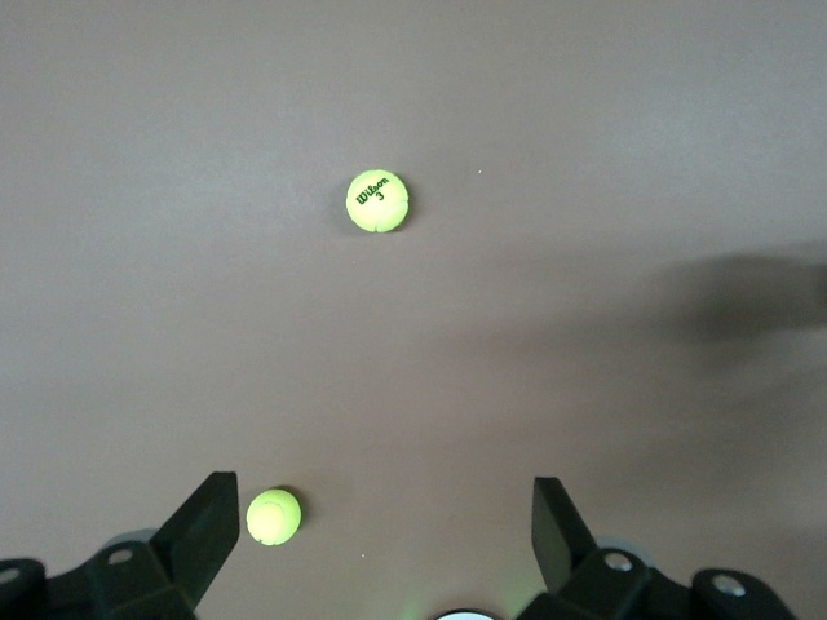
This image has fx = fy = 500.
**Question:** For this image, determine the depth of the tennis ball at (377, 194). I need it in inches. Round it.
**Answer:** Approximately 21 inches.

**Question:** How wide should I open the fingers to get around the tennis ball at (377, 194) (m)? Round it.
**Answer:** Approximately 0.07 meters.

